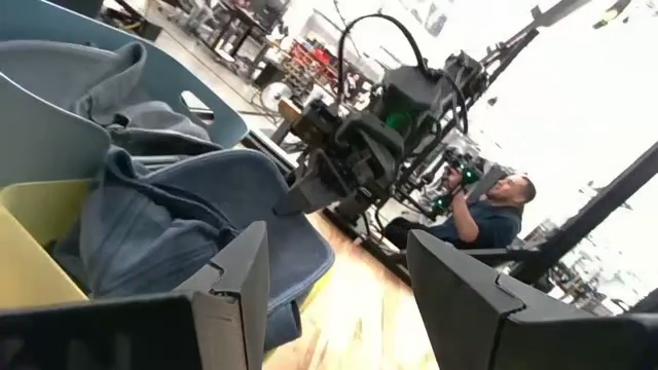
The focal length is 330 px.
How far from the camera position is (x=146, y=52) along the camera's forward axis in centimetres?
40.0

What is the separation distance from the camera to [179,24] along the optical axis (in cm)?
436.5

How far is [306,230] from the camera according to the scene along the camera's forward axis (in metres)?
0.33

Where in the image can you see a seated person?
(503, 206)

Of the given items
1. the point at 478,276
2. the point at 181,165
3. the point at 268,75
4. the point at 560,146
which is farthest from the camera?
the point at 268,75

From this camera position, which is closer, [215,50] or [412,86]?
[412,86]

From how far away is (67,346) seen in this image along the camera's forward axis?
0.03 metres

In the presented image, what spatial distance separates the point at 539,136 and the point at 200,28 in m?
4.21

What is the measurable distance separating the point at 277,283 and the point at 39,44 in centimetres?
31.3

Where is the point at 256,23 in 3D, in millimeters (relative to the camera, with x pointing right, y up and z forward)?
(-927, 2035, 4089)

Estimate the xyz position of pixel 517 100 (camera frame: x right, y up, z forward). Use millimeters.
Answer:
(1891, 890, 3357)

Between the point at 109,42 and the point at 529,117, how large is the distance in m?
3.75

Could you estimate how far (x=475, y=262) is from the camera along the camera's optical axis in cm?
8.2

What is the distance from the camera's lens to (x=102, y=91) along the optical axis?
1.143 ft

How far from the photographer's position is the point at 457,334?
81mm

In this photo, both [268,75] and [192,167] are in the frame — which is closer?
[192,167]

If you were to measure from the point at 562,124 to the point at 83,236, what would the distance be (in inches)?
154.20

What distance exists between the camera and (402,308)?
581 millimetres
